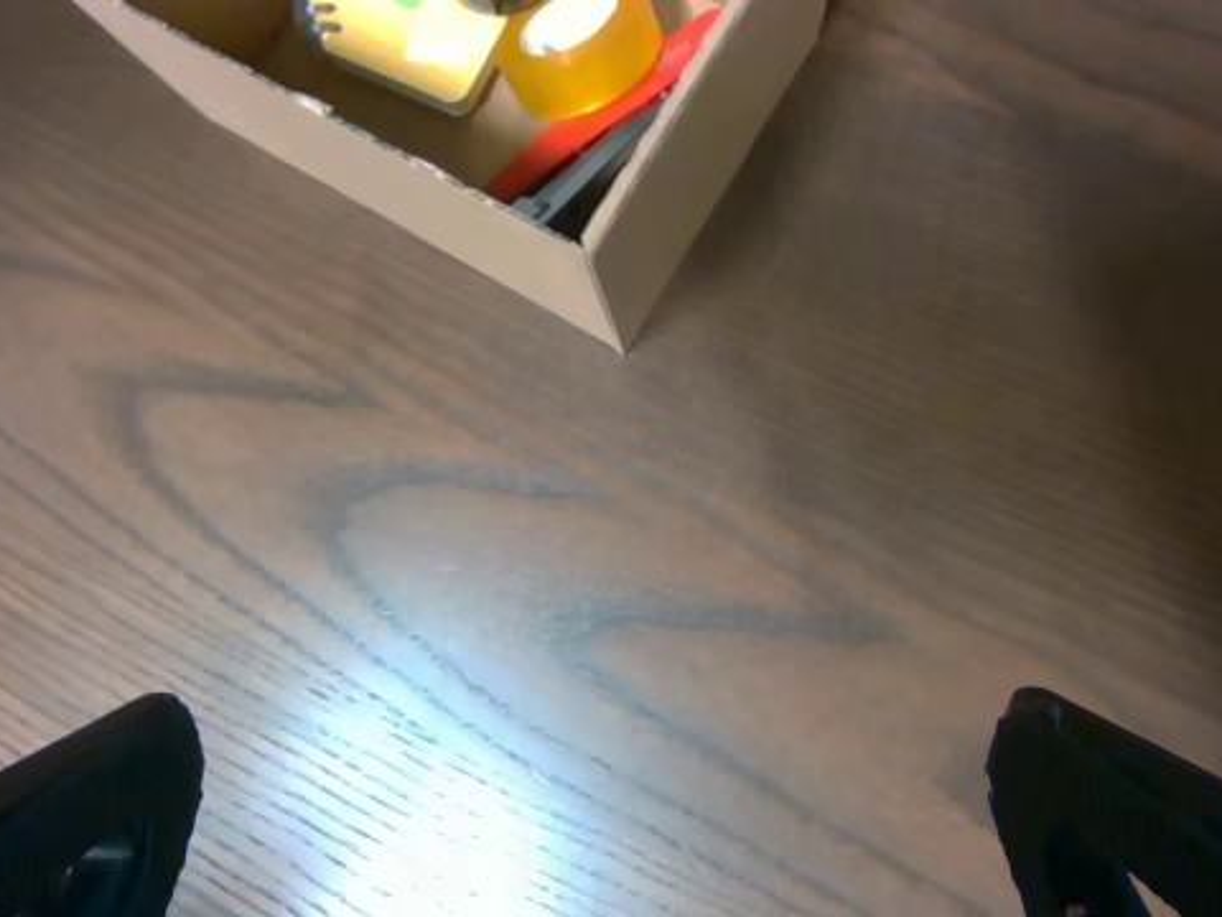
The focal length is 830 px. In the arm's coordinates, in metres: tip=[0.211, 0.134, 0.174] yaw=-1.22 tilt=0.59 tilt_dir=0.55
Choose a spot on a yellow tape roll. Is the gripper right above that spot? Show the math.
Yellow tape roll: pixel (581, 47)
Going straight down, the gripper lands at: (657, 641)
Offset right in the picture: about -0.021 m
Offset up in the picture: about 0.185 m
Picture right, in the arm's axes = (cos(yaw), sin(yaw)) = (cos(-1.22), sin(-1.22)) = (0.344, -0.939)
Picture up, in the arm's axes = (-sin(yaw), cos(yaw)) = (0.939, 0.344)
Move = offset right * picture right + offset up * picture up = -0.021 * (0.344, -0.939) + 0.185 * (0.939, 0.344) = (0.166, 0.083) m
Goal = tip + move = (0.211, 0.134) + (0.166, 0.083) = (0.377, 0.217) m
Length of the move = sqrt(0.166^2 + 0.083^2) = 0.186 m
Lined up (within 0.02 m)? 0.186 >= 0.02, so no
